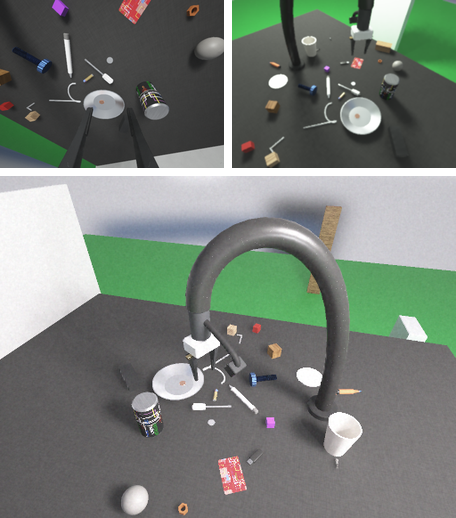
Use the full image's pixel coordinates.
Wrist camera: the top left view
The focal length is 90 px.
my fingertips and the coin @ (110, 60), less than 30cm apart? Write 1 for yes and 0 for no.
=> 1
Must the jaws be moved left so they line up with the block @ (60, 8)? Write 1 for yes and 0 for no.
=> 1
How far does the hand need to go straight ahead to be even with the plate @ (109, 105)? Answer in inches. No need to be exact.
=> 7in
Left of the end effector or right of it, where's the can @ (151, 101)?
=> right
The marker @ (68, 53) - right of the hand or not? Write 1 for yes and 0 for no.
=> 0
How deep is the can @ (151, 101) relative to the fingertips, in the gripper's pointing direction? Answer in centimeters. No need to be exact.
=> 9cm
